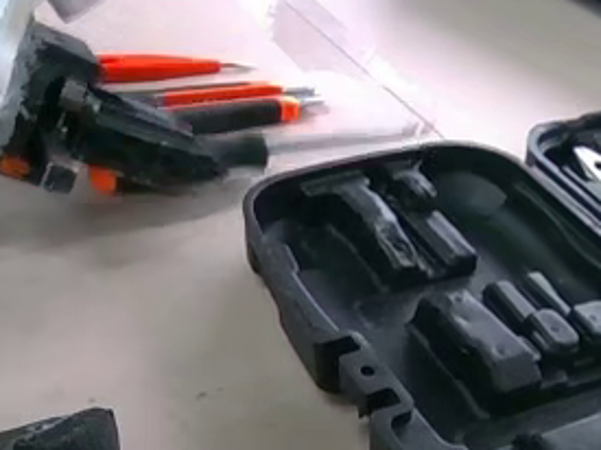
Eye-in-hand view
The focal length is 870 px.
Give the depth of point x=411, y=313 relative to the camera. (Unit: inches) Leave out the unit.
13.1
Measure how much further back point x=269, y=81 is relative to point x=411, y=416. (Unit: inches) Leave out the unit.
9.1
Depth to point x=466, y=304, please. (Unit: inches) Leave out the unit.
12.6
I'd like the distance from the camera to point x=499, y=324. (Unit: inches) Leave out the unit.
12.4
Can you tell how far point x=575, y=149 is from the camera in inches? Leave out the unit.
16.2
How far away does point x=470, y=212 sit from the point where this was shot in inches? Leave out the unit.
15.1
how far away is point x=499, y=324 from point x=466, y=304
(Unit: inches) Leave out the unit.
0.6
